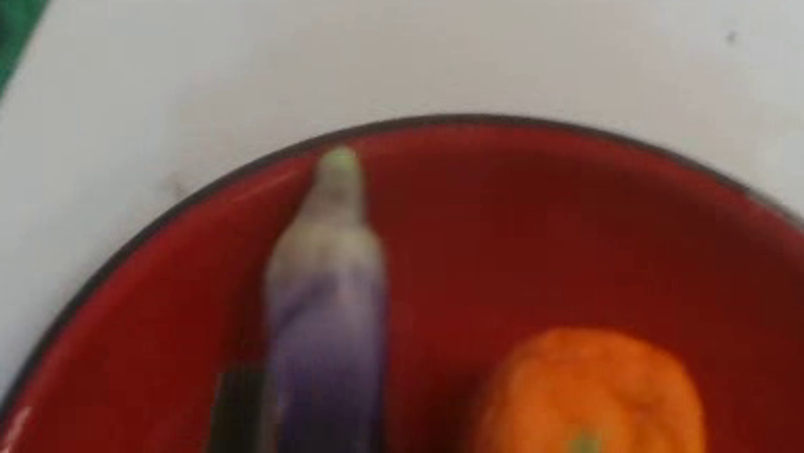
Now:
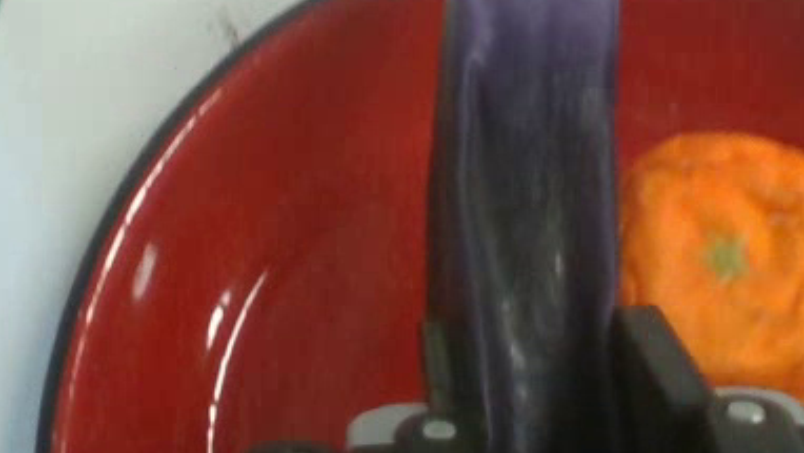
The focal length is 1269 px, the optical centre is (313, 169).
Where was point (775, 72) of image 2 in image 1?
[675, 269]
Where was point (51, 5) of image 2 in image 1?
[27, 153]
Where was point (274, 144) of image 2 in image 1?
[203, 300]
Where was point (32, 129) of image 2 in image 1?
out of view
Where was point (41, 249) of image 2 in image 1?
out of view
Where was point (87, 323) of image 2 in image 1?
out of view
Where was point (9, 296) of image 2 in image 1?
out of view
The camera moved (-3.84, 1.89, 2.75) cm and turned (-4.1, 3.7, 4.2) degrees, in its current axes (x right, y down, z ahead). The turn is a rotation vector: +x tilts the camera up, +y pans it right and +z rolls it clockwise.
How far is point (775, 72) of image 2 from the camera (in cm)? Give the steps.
In image 1: (675, 269)
Lens distortion: small
With the camera's turn undone = (675, 269) rotated by (4.1, -3.7, -4.2) degrees = (590, 154)
Parallax in x = 590 − 775 = -185 px
Pixels from centre = 590 − 313 = 277 px
Depth = (focal length × move right − pixels from centre × move ahead) ÷ parallax = (1269 × (-3.84) − 277 × 2.75) ÷ (-185) = (-4872.96 − 761.75) ÷ (-185) = -5634.71 ÷ (-185) = 30.5 cm
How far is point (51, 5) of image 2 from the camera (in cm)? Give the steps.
In image 1: (27, 153)
Lens distortion: small
With the camera's turn undone = (27, 153) rotated by (4.1, -3.7, -4.2) degrees = (-65, 85)
Parallax in x = -65 − 51 = -116 px
Pixels from centre = -65 − 313 = -378 px
Depth = (focal length × move right − pixels from centre × move ahead) ÷ parallax = (1269 × (-3.84) − (-378) × 2.75) ÷ (-116) = (-4872.96 − (-1039.5)) ÷ (-116) = -3833.46 ÷ (-116) = 33.0 cm
